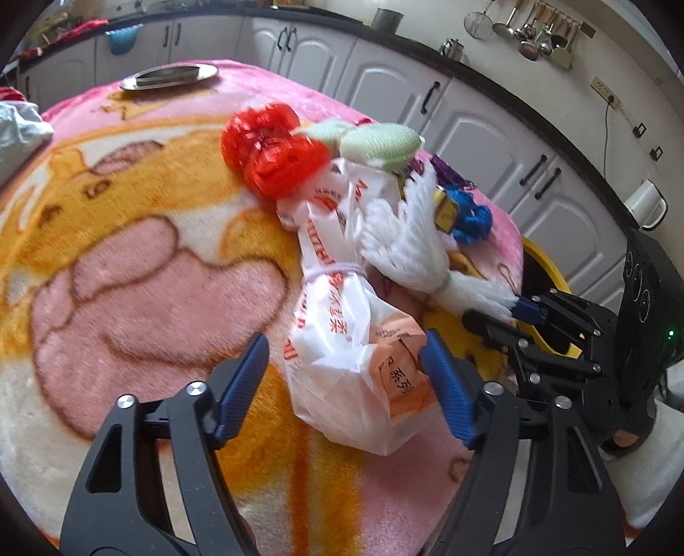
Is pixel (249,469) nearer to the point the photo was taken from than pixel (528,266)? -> yes
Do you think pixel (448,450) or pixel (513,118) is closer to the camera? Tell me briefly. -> I'd say pixel (448,450).
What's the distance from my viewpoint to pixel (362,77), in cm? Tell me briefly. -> Depth: 77.5 centimeters.
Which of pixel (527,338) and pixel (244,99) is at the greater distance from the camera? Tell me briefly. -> pixel (244,99)
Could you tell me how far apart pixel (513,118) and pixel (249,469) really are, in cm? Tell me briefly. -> 88.6 centimeters
